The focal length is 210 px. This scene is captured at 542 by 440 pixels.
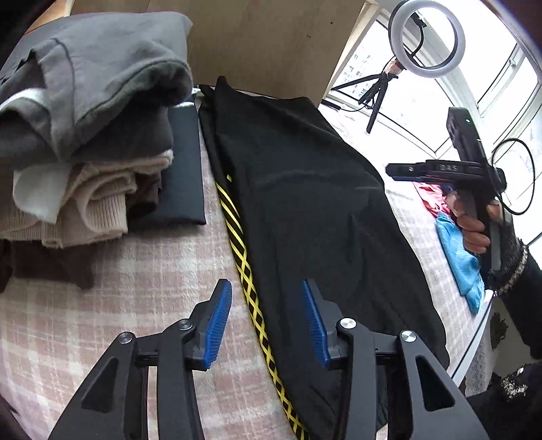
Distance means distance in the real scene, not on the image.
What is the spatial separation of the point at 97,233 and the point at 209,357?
0.316 feet

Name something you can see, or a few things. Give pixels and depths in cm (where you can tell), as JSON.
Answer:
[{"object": "ring light", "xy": [427, 37]}, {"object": "yellow-striped side band", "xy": [244, 267]}, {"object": "long black garment", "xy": [305, 203], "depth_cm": 21.8}, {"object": "pink plaid cloth", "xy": [102, 305], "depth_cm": 10.7}]

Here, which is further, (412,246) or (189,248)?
(412,246)

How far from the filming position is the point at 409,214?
1.063ft

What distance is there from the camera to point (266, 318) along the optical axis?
145mm

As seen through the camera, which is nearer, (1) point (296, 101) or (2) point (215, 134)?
(2) point (215, 134)

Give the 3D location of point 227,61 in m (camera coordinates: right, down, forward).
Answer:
(-0.073, -0.293, 0.271)

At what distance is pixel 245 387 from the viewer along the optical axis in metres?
0.116

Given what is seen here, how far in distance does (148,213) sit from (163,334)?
0.105 m

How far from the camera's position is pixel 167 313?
0.412 ft

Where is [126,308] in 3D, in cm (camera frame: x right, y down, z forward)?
(-10.1, 5.7, 11.5)

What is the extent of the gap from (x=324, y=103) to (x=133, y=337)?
550 millimetres

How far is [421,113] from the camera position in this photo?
594mm

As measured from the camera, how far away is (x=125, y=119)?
0.071m

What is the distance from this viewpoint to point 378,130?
20.37 inches

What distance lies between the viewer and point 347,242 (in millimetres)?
212

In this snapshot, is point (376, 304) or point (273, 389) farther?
point (376, 304)

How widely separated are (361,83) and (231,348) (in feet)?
2.236
